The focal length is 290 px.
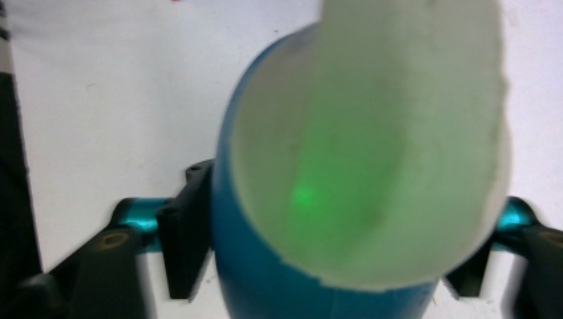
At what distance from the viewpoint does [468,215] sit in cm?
7.4

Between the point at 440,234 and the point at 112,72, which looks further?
the point at 112,72

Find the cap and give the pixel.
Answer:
(372, 133)

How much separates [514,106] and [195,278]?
26.5cm

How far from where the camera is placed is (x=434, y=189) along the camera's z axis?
7.1 centimetres

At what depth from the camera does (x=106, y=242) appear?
6.7 cm

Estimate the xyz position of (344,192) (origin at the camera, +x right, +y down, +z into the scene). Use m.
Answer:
(0.015, 0.008, 0.070)

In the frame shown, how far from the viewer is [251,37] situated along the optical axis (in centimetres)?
24.0

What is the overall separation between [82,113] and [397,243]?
0.259 m

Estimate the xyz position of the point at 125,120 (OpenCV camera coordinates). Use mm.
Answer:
(-126, -31, 233)

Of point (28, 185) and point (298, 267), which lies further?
point (28, 185)

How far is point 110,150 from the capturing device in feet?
0.753

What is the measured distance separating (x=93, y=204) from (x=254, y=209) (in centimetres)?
20.9

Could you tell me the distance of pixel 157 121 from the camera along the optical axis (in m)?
0.232

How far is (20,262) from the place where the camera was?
279mm

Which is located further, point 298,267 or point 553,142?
point 553,142

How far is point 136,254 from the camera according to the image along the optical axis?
6.3 centimetres
